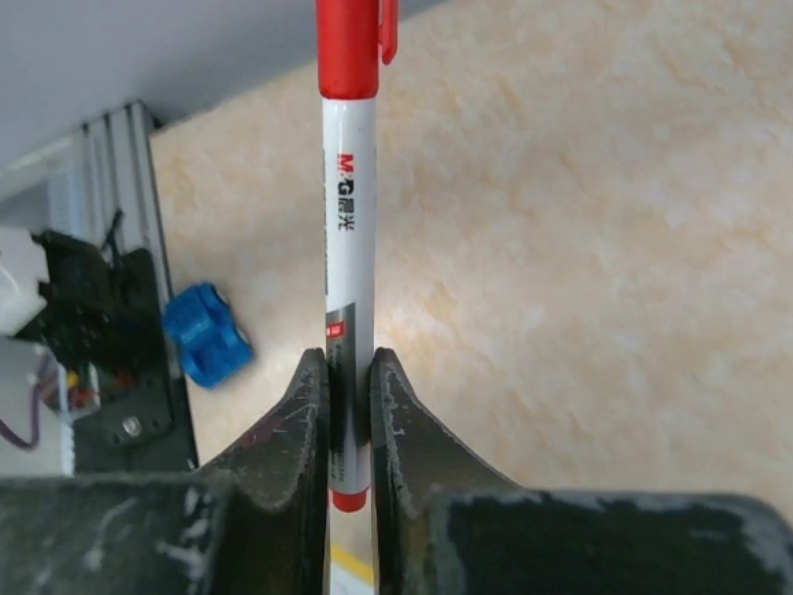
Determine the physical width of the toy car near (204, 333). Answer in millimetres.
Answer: Best guess: 53 mm.
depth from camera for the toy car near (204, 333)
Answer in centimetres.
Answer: 52.4 cm.
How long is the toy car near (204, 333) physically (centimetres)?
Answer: close to 8.8 cm
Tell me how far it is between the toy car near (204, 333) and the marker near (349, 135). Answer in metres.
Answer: I'd say 0.448 m.
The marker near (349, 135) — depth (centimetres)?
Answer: Estimated at 10.6 cm.
